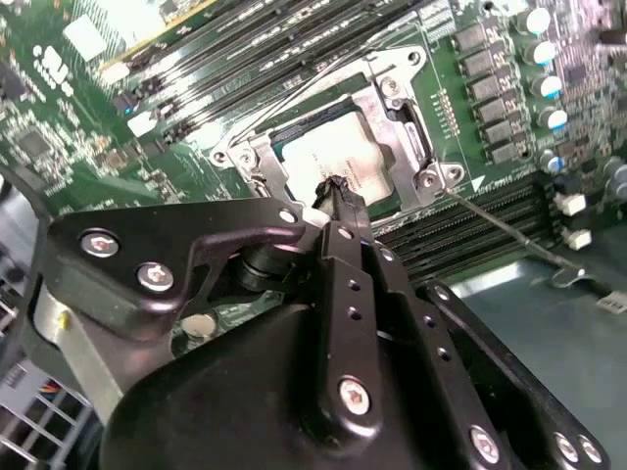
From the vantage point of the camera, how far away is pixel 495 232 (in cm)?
19.6

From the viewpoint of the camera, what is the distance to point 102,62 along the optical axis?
16.1 cm

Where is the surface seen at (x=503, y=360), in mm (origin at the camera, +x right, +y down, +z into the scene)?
(51, 35, 103)

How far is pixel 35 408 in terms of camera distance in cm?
21.6

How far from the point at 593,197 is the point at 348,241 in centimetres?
14.5

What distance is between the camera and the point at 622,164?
0.18 meters

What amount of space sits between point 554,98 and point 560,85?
0.038 feet

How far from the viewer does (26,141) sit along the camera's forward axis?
0.587 feet

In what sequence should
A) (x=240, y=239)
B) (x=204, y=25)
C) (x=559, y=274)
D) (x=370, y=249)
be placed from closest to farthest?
(x=240, y=239) < (x=370, y=249) < (x=204, y=25) < (x=559, y=274)

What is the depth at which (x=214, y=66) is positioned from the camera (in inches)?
6.22

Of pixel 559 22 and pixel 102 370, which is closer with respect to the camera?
pixel 102 370

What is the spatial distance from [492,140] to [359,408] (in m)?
0.14

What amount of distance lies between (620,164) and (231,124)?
0.18 metres

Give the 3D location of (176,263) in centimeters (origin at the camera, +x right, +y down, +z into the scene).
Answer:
(-2.7, 0.6, 7.8)

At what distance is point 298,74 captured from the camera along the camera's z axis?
161 millimetres

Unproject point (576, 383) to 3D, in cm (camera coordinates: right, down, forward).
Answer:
(10.2, 5.9, 14.9)

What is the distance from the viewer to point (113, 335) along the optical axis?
0.232 ft

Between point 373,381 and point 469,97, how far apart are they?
14.0cm

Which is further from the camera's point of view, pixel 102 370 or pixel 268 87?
pixel 268 87

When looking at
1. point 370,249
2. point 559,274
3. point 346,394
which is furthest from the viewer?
point 559,274

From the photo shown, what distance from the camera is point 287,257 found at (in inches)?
4.47

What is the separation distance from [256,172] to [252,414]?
0.435 ft

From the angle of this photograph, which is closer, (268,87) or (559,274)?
(268,87)
